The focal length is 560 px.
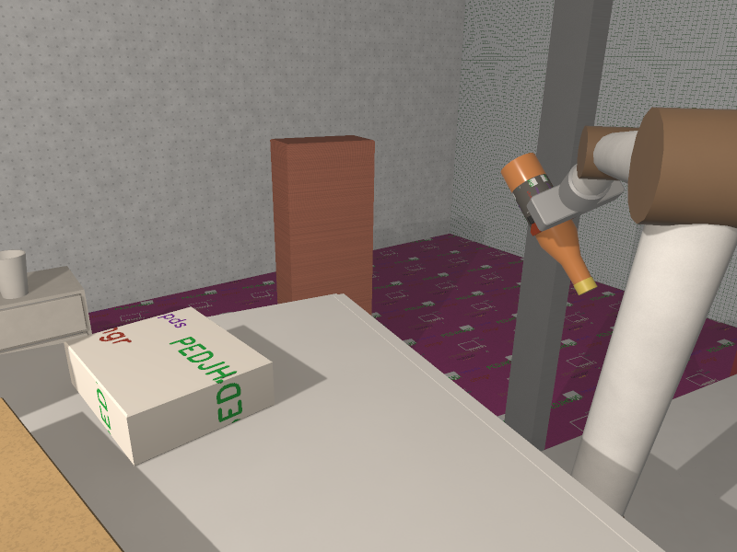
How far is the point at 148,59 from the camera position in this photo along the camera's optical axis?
2.593m

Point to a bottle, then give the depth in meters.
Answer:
[555, 238], 0.844 meters

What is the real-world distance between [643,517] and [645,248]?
1.618ft

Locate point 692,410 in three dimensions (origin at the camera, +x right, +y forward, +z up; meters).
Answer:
(0.505, 0.870, -0.210)

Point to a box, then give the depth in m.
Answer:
(168, 381), 0.255 m

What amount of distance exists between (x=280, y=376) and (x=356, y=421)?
0.195 feet

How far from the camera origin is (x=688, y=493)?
27.54 inches

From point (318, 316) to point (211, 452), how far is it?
0.150 meters

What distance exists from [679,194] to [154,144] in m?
2.793

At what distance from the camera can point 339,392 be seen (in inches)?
11.66

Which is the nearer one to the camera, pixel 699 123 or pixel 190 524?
pixel 190 524

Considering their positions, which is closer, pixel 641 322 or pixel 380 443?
pixel 380 443

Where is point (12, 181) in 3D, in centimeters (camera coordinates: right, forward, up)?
(-153.7, 241.0, 40.8)

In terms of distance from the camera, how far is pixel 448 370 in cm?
229.0

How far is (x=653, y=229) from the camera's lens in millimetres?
301

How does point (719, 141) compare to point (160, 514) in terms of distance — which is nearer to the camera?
point (160, 514)

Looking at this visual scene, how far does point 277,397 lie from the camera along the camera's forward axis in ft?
0.953

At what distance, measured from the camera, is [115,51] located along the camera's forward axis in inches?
98.50

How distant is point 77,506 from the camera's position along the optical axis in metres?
0.186
